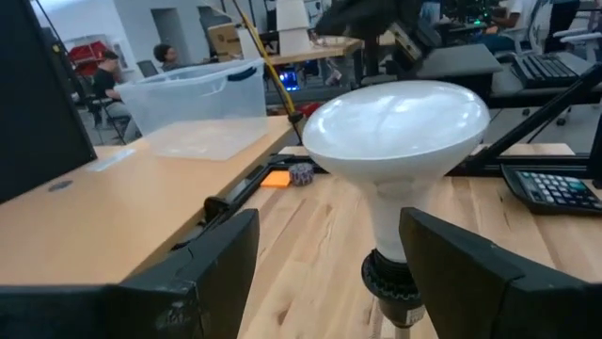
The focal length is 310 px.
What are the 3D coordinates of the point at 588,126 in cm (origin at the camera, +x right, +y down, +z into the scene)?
(226.6, -36.4, 239.6)

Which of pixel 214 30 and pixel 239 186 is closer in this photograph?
pixel 239 186

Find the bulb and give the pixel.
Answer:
(395, 133)

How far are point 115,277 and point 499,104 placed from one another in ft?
3.91

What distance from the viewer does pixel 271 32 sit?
104.45 inches

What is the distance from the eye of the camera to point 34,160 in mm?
1048

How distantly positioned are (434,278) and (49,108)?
138.6 centimetres

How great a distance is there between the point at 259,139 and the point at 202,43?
535.9 cm

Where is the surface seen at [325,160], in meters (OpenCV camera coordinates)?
(0.012, -0.006, 0.159)

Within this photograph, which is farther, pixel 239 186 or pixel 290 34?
pixel 290 34

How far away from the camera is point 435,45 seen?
33.4 cm

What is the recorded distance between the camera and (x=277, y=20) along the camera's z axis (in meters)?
2.56

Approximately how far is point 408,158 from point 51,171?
4.471ft

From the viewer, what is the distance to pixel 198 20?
5528 mm

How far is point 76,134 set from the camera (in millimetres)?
1170

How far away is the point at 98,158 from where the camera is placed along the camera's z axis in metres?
1.25

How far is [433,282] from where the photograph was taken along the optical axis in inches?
3.32

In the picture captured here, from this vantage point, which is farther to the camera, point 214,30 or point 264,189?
point 214,30
